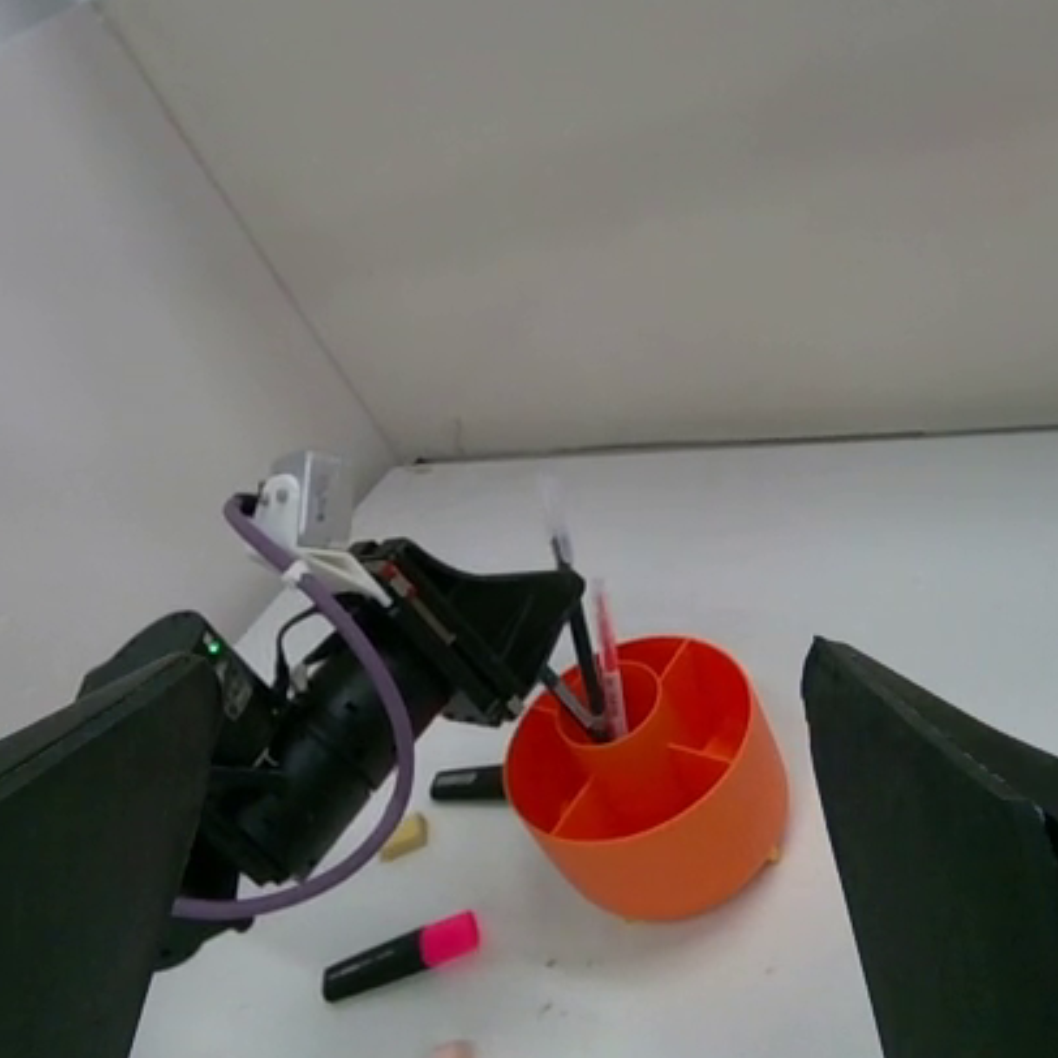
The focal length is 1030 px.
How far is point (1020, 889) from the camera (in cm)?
8.2
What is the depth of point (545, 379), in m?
1.027
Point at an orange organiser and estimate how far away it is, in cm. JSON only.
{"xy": [663, 816], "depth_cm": 55.8}
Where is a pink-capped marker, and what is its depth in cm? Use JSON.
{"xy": [449, 939], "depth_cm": 61.5}
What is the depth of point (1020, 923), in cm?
8.2
